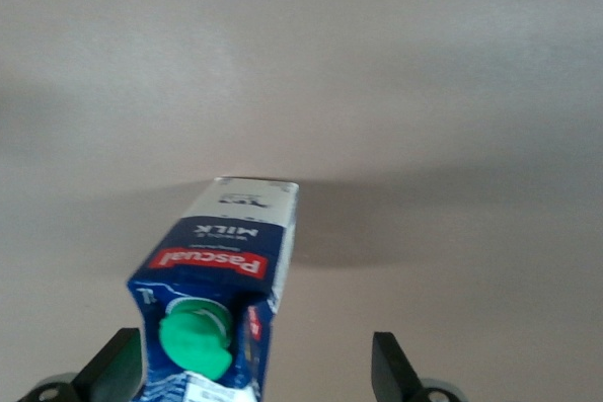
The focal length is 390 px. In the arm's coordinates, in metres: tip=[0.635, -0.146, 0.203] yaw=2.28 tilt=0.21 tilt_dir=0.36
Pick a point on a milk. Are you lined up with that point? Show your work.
Milk: at (221, 297)
Where the gripper would land: (262, 325)
Gap right in the picture ~ -0.018 m
Gap up in the picture ~ 0.016 m
Picture right, in the arm's axes = (cos(yaw), sin(yaw)) = (cos(2.28), sin(2.28)) = (-0.651, 0.759)
Picture up, in the arm's axes = (-sin(yaw), cos(yaw)) = (-0.759, -0.651)
Move = gap right * picture right + gap up * picture up = -0.018 * (-0.651, 0.759) + 0.016 * (-0.759, -0.651) = (0.000, -0.024) m
New position = tip + move = (0.635, -0.146) + (0.000, -0.024) = (0.635, -0.170) m
Distance to move = sqrt(0.000**2 + (-0.024)**2) = 0.024 m
Lined up (within 0.02 m)? 0.024 >= 0.02, so no
